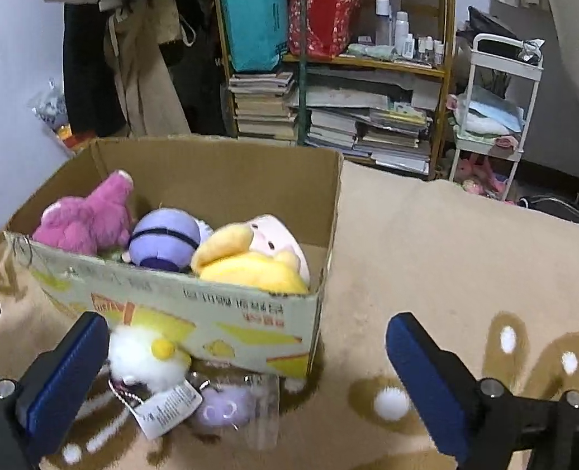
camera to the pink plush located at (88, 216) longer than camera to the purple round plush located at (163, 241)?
nope
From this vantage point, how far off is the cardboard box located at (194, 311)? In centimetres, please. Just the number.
20
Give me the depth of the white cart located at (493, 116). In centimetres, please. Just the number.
76
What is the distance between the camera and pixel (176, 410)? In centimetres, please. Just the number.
21
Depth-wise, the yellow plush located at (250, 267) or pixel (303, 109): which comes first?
yellow plush located at (250, 267)
